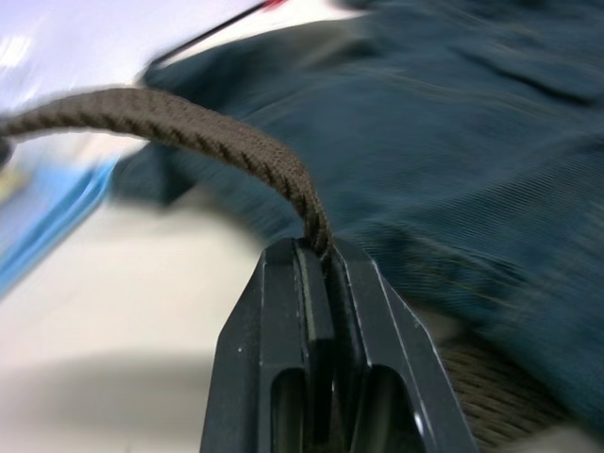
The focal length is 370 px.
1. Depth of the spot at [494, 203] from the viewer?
It's about 15.6 centimetres away.
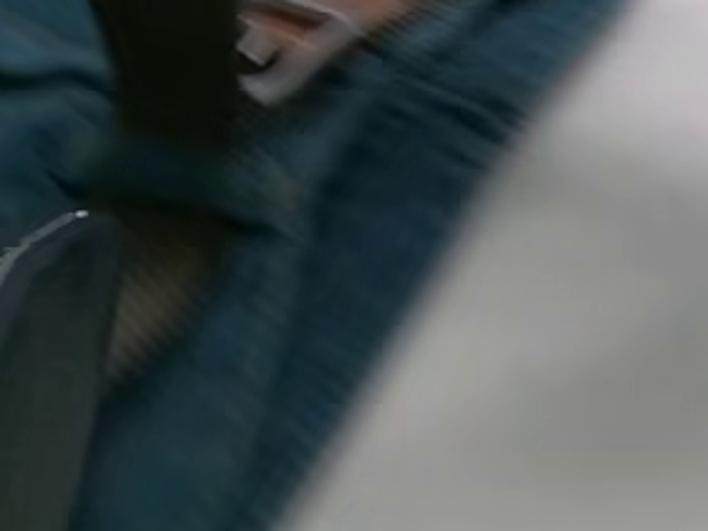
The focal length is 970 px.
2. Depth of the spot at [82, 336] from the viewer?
It's about 8.8 centimetres away.
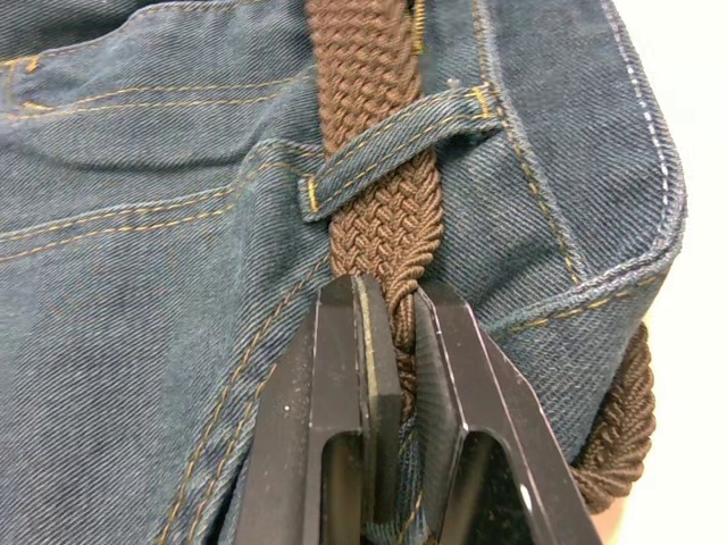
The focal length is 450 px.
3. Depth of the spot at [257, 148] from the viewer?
It's about 11.7 centimetres away.
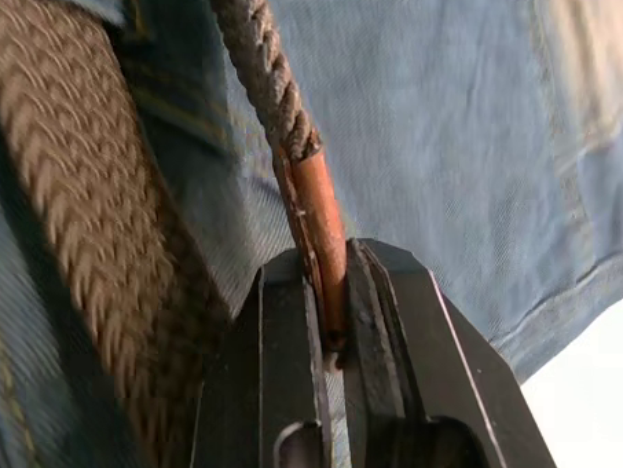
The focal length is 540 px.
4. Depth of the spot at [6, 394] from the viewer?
It's about 8.2 centimetres away.
